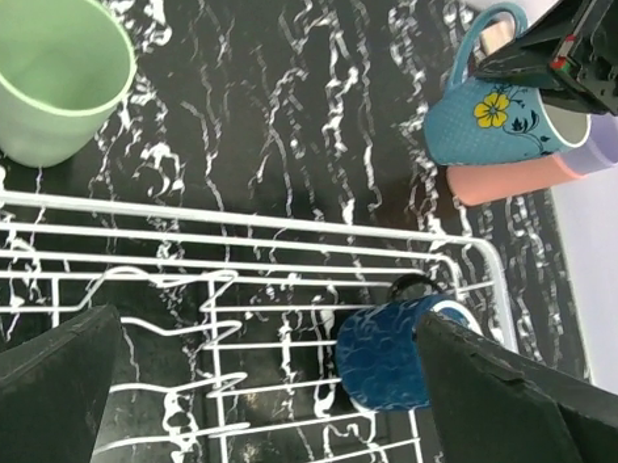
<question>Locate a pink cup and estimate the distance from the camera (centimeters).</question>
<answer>column 511, row 180, 55.2 cm</answer>
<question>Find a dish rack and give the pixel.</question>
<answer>column 183, row 215</answer>
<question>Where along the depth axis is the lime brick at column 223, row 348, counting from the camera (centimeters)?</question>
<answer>no lime brick in this image</answer>
